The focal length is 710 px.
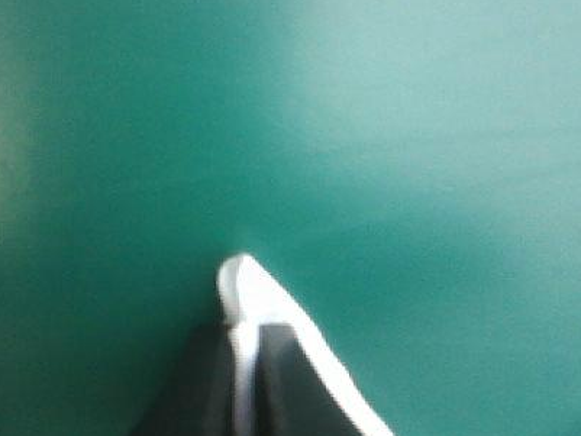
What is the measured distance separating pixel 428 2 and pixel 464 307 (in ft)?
0.170

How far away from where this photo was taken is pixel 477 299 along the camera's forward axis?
126 millimetres

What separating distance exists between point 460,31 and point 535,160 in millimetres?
25

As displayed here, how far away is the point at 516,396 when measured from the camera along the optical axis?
133 millimetres

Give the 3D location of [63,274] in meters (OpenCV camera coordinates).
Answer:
(-0.037, 0.009, 0.117)

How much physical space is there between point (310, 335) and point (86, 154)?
4.8 centimetres

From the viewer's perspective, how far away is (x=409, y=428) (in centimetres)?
13.3

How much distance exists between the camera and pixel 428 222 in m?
0.121

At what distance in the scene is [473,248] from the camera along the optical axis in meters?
0.123

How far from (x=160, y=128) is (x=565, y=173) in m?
0.066

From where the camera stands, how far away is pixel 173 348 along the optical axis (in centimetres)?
12.3

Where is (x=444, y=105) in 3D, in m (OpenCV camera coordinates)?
(0.024, -0.018, 0.114)

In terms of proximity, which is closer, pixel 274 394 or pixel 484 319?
pixel 274 394

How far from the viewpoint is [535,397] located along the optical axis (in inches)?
5.26

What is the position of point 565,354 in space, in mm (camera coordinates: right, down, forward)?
(48, 24, 131)

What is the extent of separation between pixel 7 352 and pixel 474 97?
0.287 feet

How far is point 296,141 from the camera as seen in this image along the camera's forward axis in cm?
11.4

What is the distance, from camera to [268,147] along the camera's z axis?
114 mm

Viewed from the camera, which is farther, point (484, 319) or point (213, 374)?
point (484, 319)

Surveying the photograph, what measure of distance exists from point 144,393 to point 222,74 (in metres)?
0.057
